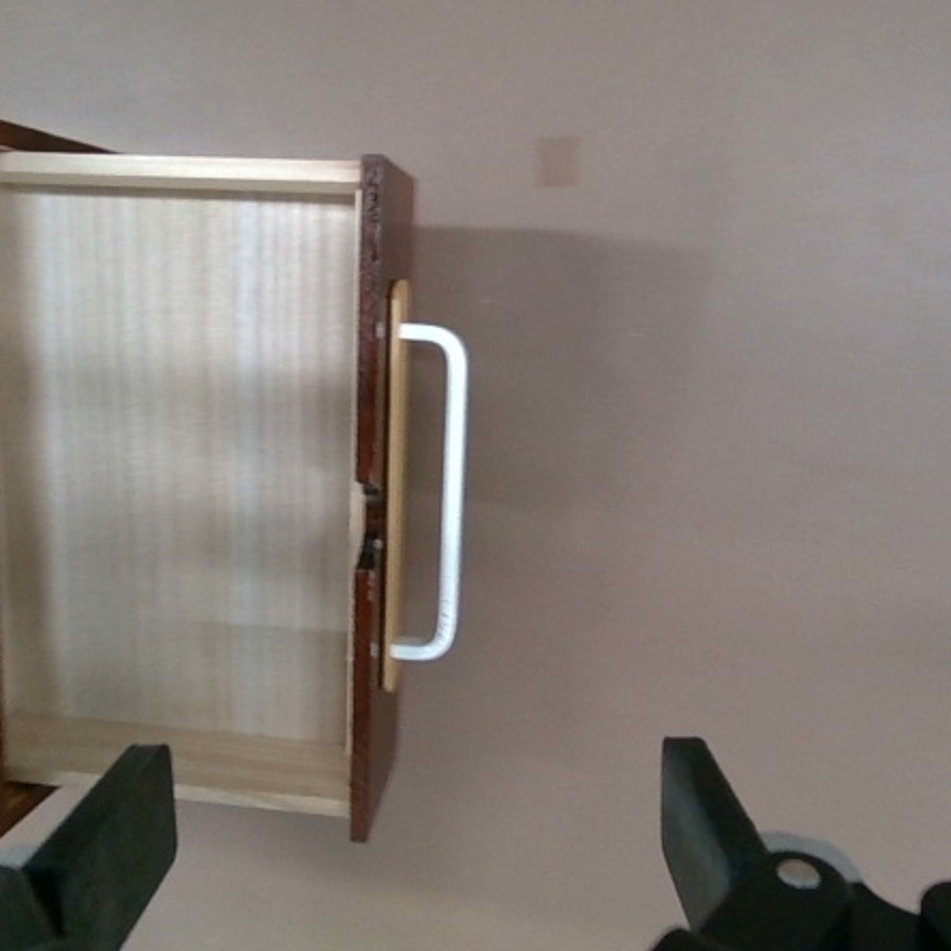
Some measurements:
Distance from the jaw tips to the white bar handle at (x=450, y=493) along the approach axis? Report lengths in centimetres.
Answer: Approximately 26.0cm
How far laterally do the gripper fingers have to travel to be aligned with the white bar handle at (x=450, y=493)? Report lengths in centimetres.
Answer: Right: 0.2cm
